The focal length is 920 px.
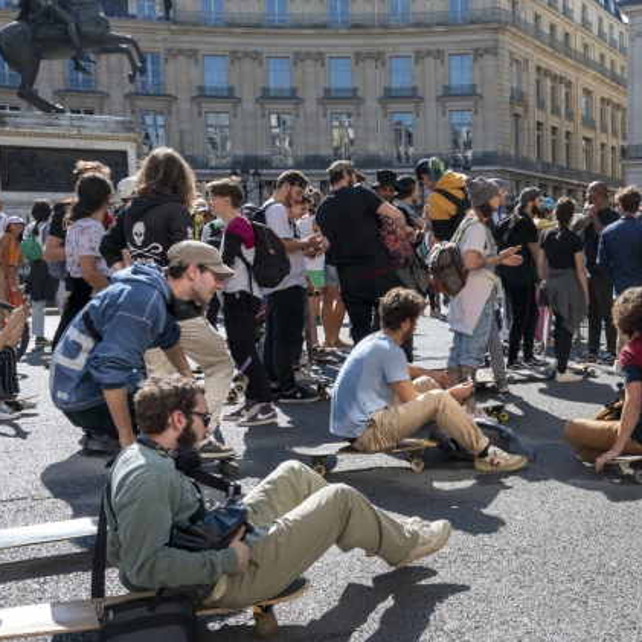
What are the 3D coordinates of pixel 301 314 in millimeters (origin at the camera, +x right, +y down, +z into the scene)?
(-181, -55, 8395)

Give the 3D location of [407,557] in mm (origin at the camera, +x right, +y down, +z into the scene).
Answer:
(400, 1087, 4203)

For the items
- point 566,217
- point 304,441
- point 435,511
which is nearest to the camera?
point 435,511

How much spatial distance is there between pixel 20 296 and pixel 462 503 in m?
10.8

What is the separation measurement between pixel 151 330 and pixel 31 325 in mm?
9611

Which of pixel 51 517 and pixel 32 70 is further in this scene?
pixel 32 70

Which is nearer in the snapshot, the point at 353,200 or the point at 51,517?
the point at 51,517

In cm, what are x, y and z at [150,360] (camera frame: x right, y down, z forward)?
(-120, 28, 645)

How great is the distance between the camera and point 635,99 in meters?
51.1

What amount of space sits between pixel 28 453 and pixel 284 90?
50957 mm

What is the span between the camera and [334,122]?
5616 centimetres

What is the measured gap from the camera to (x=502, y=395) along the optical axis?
8.77m

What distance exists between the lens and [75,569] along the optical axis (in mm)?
4537

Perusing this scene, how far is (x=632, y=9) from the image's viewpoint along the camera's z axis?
5040 cm

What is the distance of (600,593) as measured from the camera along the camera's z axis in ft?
13.2

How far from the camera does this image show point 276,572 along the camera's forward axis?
3659 mm

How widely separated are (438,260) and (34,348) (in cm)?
802

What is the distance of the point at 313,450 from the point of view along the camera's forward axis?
19.3ft

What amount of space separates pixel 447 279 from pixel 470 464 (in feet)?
6.20

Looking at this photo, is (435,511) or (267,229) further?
(267,229)

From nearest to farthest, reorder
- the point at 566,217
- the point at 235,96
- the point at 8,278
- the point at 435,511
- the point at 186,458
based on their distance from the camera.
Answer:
the point at 186,458 → the point at 435,511 → the point at 566,217 → the point at 8,278 → the point at 235,96

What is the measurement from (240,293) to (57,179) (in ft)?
39.9

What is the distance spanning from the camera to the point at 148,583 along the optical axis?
3.34m
